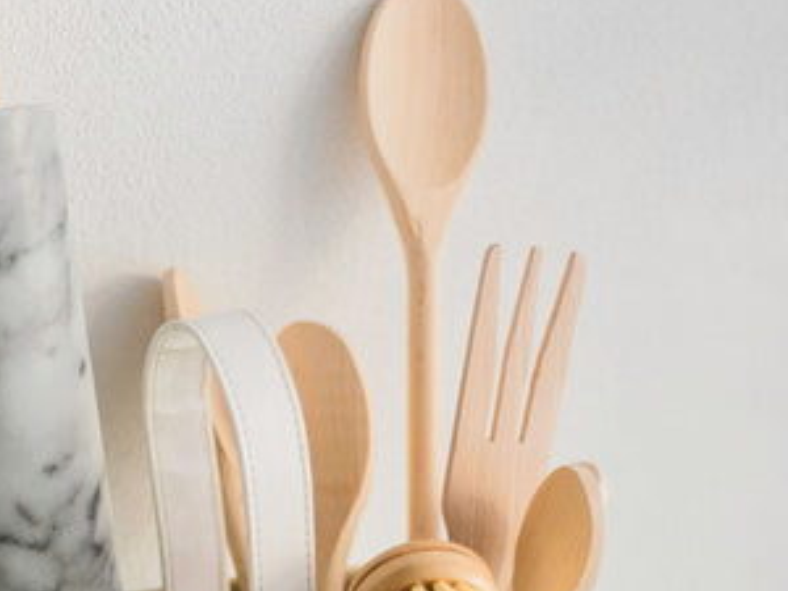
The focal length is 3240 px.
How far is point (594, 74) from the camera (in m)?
1.144
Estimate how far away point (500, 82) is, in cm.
112.8
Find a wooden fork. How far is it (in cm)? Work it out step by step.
Pixel: (508, 418)
Edges: (497, 587), (537, 248)
Apparent size = √((537 - 497)² + (587 - 248)²) = 341 px
Real size ≈ 11.0 cm
Depth = focal length × real size / apparent size = 3240 × 11.0 / 341 = 104.5 cm
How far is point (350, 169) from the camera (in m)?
1.111
